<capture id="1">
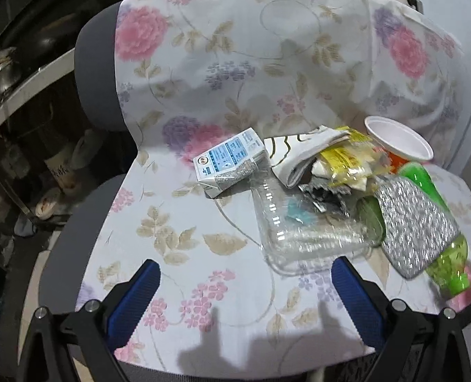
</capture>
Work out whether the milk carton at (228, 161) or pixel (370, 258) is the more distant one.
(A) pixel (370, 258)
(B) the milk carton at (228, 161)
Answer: B
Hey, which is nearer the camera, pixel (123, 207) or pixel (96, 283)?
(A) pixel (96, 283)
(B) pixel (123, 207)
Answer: A
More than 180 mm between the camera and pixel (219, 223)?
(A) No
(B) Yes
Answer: B
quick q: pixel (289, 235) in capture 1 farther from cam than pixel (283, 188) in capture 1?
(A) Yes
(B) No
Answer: B
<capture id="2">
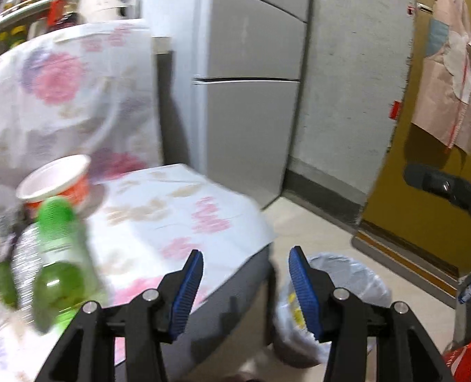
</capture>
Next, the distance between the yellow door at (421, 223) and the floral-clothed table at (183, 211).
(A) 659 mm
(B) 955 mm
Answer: B
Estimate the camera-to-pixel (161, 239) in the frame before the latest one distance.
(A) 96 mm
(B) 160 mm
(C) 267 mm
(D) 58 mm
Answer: C
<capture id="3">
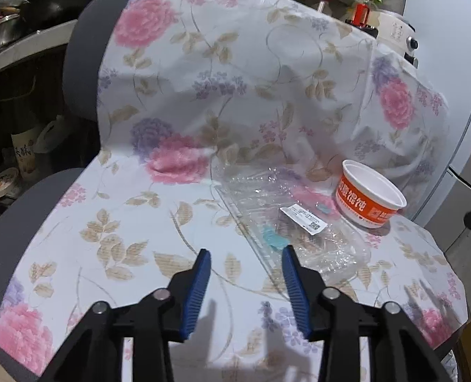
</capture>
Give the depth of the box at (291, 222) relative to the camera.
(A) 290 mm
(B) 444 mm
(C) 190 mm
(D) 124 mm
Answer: A
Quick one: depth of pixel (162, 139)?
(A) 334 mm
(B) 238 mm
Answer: A
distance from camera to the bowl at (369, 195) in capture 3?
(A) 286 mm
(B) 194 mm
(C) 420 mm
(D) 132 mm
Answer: A
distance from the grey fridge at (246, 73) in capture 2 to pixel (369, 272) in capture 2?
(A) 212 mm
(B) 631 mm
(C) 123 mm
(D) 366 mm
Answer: B
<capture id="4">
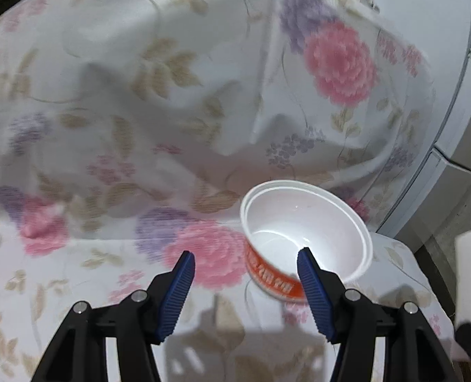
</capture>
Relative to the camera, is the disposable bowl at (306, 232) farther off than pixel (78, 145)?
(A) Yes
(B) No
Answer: A
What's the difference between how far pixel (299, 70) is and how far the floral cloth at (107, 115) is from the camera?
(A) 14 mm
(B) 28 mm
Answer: B
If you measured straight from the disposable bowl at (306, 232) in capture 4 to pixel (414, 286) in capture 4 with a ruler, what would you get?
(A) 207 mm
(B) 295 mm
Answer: A
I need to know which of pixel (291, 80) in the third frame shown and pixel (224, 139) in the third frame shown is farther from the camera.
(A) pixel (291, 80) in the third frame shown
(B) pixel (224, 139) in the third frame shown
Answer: B
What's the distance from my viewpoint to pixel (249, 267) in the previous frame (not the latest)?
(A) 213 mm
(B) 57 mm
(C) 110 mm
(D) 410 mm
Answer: A
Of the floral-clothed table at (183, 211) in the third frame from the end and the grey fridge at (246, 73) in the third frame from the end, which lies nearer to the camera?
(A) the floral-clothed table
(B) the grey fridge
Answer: A
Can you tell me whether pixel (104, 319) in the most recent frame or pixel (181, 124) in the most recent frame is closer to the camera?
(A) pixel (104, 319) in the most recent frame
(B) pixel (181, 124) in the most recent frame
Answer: A
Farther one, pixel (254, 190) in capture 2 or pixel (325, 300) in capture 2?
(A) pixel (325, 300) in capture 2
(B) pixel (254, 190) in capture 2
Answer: B
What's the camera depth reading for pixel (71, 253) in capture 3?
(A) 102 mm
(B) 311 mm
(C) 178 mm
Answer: C
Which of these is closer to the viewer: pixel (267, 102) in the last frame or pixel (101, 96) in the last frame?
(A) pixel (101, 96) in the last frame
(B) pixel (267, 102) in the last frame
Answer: A
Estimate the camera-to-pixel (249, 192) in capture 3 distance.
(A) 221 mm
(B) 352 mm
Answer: B
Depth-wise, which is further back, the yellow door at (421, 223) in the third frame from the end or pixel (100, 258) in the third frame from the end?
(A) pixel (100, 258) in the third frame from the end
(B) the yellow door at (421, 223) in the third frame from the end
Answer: B
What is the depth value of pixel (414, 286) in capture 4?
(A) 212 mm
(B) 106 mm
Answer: A
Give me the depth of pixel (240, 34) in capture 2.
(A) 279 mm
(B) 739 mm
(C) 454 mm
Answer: C
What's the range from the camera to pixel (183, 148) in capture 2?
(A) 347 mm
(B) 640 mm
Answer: B
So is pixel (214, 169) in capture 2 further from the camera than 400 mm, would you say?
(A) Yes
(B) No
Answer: A
